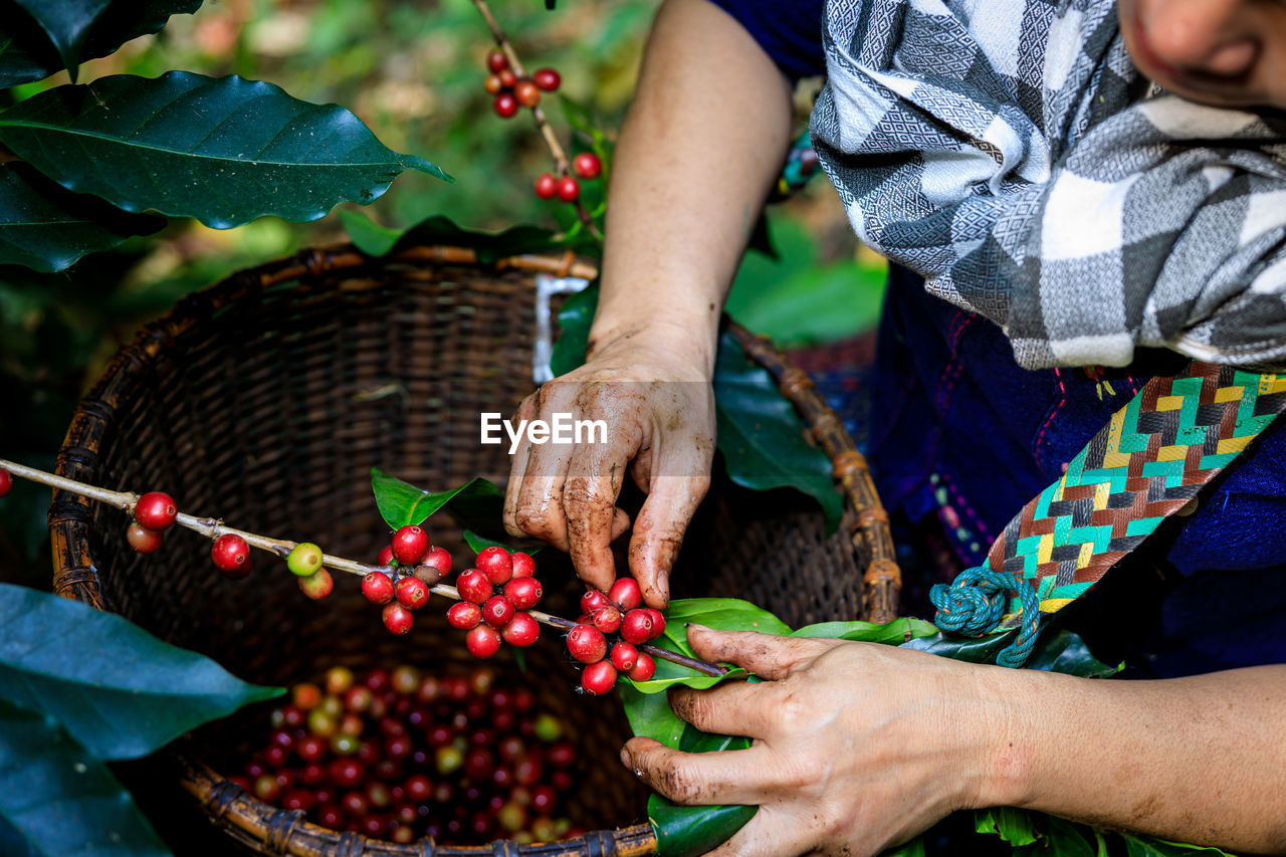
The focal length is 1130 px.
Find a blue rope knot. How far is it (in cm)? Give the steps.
Location: (988, 609)
Endpoints: (936, 585), (1037, 632)
Apparent size = sqrt((1037 - 936)^2 + (632 - 585)^2) = 111 px
Real size: about 5.4 cm
Distance from the camera = focal length * real size / apparent size = 1130 * 5.4 / 111 = 55.0 cm
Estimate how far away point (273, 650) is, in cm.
85.3
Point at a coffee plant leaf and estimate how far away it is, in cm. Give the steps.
Location: (768, 435)
Endpoints: (719, 343), (832, 530)
Apparent size = sqrt((832 - 719)^2 + (530 - 343)^2) = 218 px
Real size: about 13.2 cm
Distance from the camera = focal length * real size / apparent size = 1130 * 13.2 / 218 = 68.4 cm
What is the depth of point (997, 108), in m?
0.533
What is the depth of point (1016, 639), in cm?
55.7
